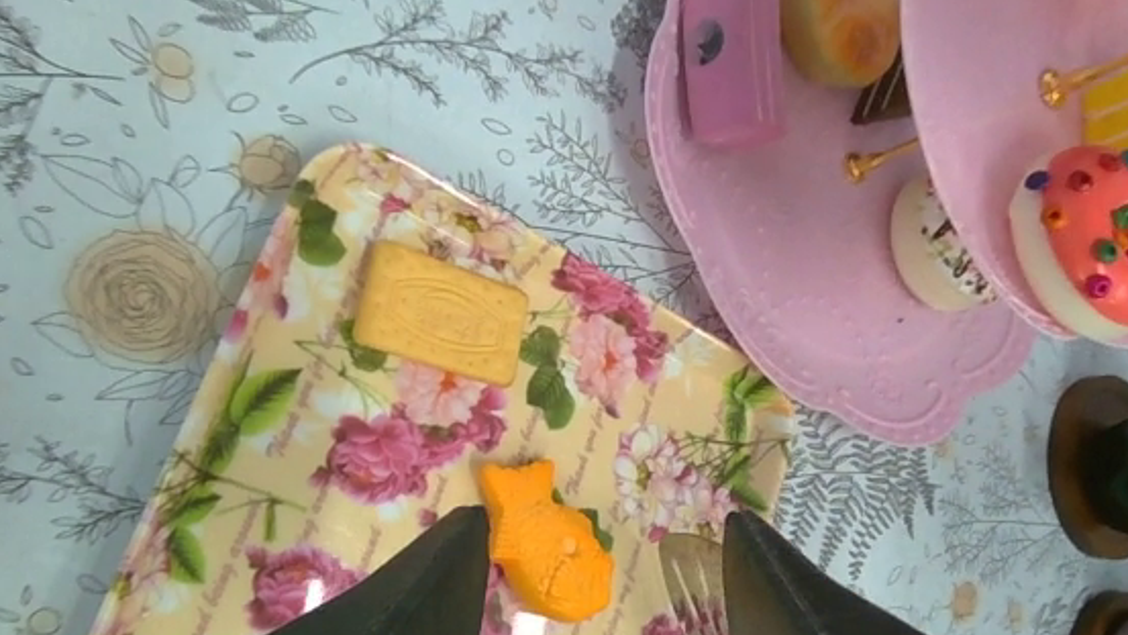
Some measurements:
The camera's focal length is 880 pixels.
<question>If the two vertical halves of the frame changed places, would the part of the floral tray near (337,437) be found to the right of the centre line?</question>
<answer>yes</answer>
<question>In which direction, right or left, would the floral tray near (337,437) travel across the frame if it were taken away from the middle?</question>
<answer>left</answer>
